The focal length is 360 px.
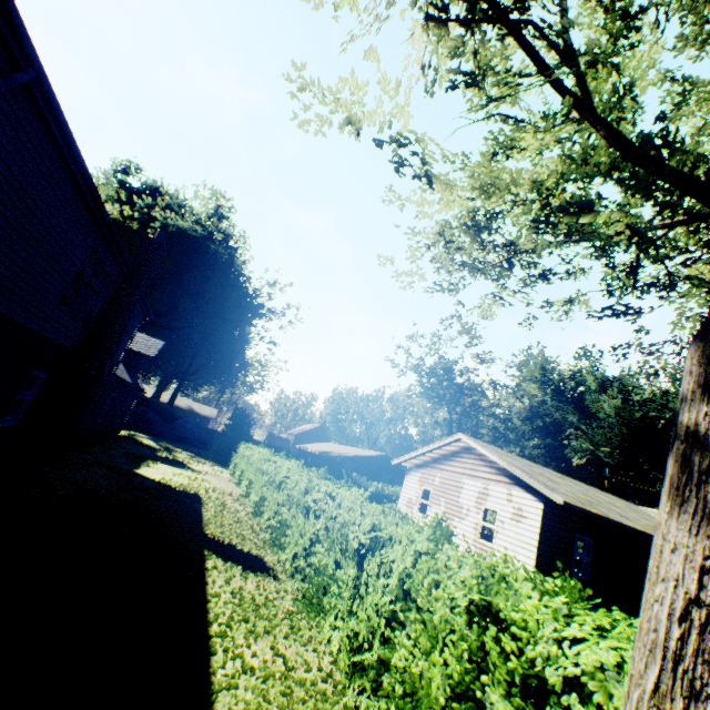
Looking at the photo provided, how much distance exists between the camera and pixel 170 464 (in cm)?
1980

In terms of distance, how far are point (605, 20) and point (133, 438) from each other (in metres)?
29.3

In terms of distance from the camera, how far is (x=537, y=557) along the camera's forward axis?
535 inches

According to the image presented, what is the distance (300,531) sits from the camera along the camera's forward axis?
386 inches

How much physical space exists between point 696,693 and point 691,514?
101cm

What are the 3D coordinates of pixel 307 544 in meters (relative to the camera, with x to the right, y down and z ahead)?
(-1.14, 4.57, 8.58)

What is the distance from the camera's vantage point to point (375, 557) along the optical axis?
246 inches

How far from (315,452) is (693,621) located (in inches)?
2028

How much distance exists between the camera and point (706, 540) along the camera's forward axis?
92.0 inches

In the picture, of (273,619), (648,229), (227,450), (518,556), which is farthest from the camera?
(227,450)

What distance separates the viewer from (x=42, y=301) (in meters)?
8.88

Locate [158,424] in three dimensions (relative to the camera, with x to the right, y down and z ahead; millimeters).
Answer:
(-20281, 7141, 36562)

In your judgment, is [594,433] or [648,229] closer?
[648,229]

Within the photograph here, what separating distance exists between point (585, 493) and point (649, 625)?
62.3ft

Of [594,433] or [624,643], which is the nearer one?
[624,643]

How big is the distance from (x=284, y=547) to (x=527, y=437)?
77.4 meters

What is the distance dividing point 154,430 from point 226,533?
31028 mm

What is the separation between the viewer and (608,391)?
6141 cm

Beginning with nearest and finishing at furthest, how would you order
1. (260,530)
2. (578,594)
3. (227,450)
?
(578,594)
(260,530)
(227,450)

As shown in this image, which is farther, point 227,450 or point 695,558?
point 227,450

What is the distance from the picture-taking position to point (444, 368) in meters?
44.3

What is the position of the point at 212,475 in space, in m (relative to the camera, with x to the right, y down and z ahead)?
(-8.56, 7.23, 21.31)

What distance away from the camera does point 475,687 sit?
3801mm
